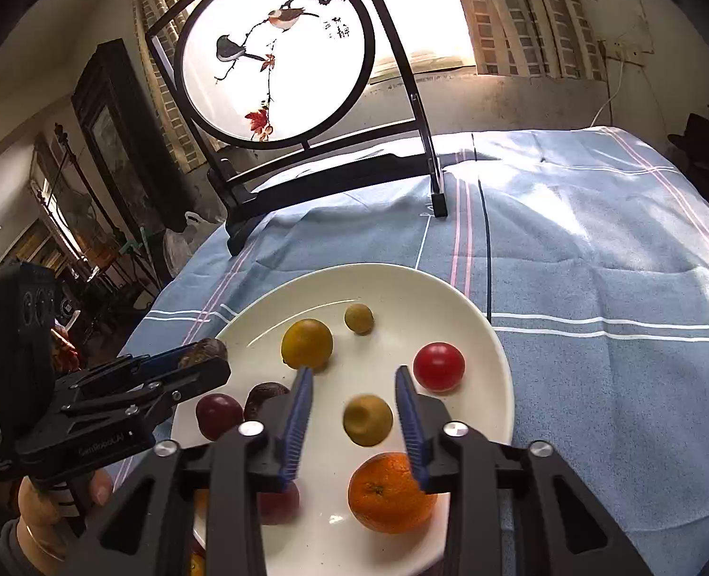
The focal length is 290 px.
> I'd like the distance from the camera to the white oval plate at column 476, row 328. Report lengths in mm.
About 172 millimeters.
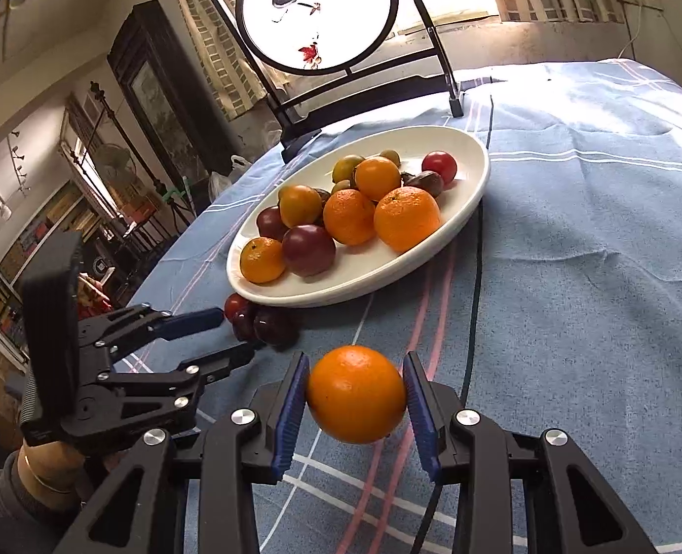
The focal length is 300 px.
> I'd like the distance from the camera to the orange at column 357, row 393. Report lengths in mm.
About 99 millimeters.
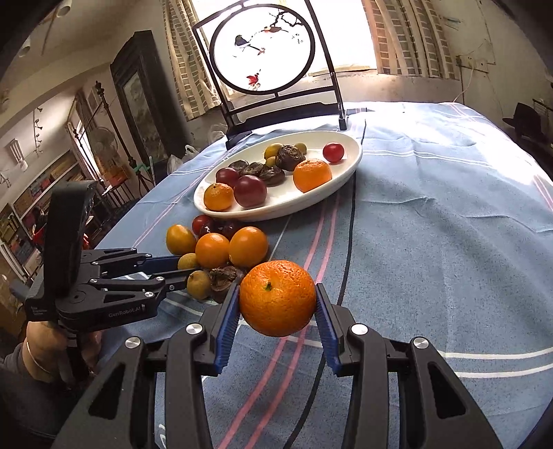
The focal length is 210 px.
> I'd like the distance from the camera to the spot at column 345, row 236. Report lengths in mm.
About 195 millimeters.
